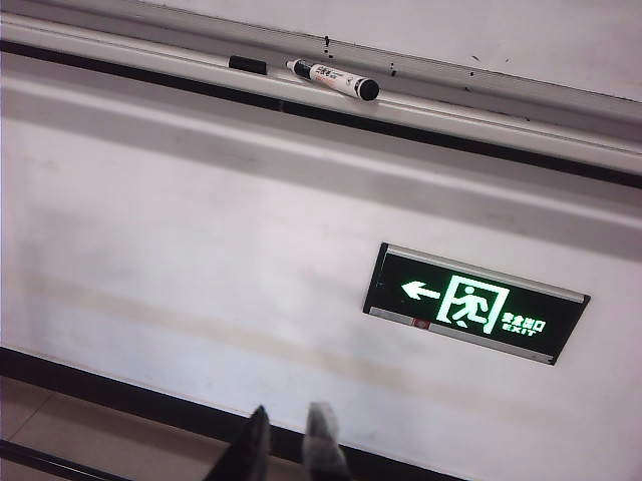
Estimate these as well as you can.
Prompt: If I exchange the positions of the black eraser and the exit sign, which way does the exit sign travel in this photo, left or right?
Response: left

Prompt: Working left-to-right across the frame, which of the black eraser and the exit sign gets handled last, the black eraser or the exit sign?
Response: the exit sign

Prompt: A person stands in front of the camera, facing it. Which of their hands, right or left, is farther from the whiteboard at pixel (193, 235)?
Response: left

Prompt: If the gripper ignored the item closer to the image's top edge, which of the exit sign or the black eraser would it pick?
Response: the exit sign

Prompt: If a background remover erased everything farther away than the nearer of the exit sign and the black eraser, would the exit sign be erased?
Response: yes

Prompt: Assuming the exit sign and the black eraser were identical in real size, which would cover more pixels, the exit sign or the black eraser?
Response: the black eraser

